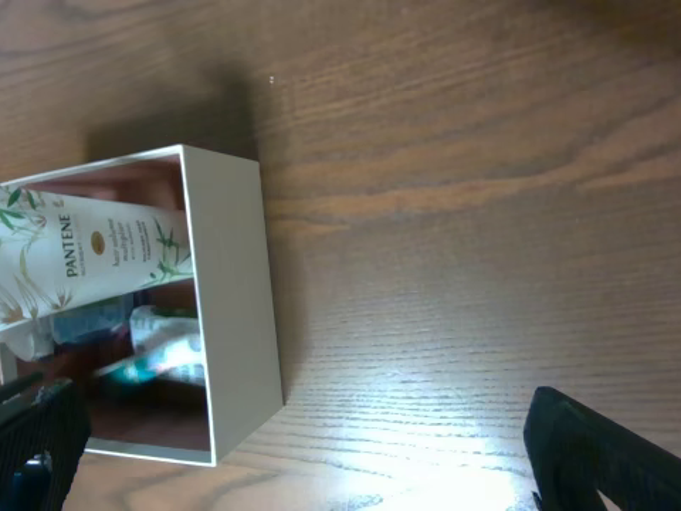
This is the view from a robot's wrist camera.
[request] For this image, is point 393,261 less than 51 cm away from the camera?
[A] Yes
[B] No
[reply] A
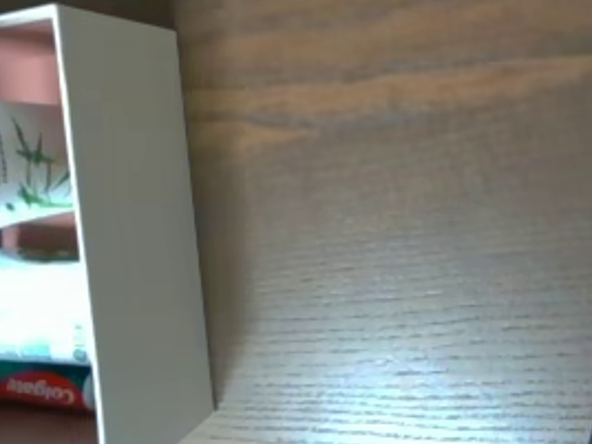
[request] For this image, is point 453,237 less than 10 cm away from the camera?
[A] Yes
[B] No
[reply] B
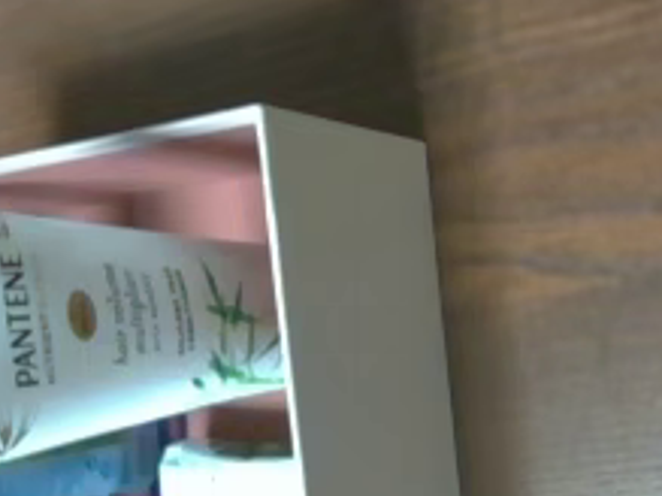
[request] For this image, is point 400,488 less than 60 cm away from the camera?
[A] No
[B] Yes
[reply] B
